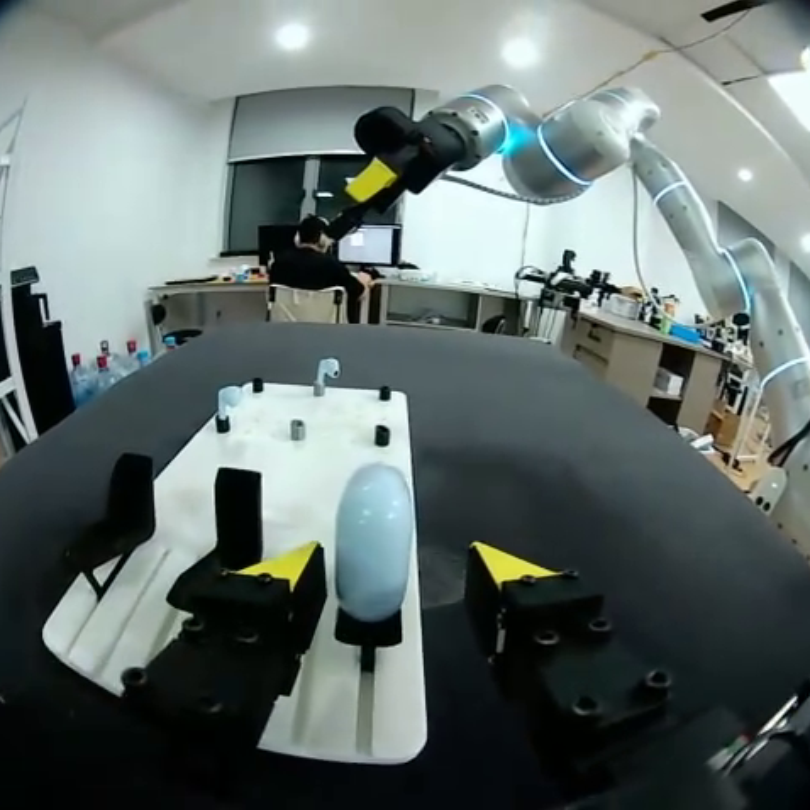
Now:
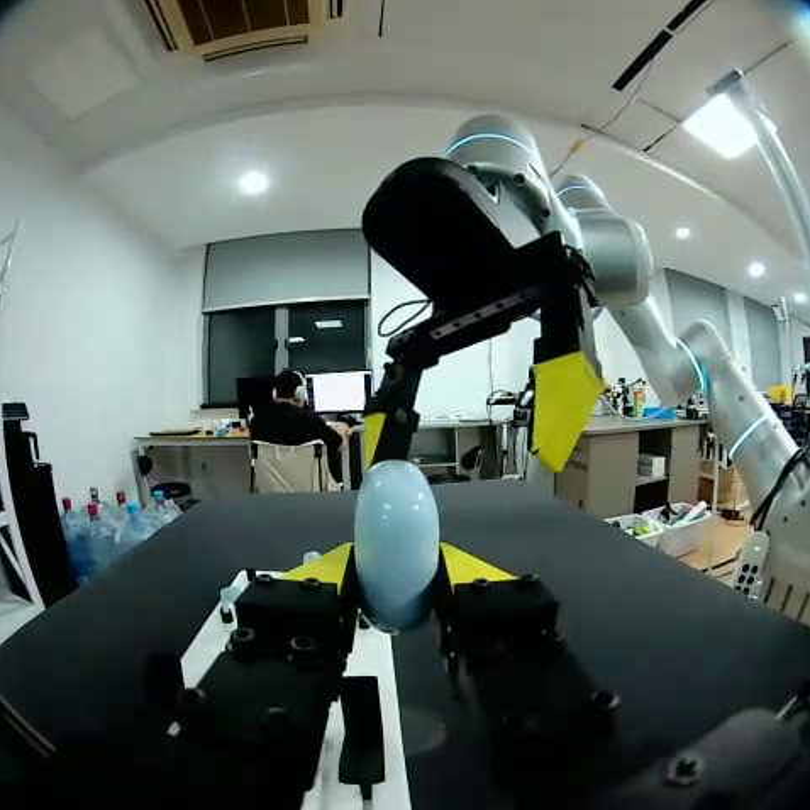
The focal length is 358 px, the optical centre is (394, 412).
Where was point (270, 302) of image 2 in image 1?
[300, 153]
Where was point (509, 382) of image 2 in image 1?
[541, 259]
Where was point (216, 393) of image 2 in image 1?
[236, 242]
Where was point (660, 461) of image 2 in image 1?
[677, 381]
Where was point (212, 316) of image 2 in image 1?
[238, 165]
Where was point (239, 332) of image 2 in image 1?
[265, 181]
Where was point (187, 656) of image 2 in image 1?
[163, 476]
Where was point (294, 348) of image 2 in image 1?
[322, 199]
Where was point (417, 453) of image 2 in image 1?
[437, 314]
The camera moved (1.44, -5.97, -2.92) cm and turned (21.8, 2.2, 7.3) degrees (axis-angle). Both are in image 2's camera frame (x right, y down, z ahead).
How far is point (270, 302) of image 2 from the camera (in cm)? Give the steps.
Match in image 1: (300, 153)
Lens distortion: too large to triangulate
Depth by eye: about 293.0 cm
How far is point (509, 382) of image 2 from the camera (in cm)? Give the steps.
Match in image 1: (541, 259)
Lens distortion: too large to triangulate
Depth by eye: about 297.4 cm
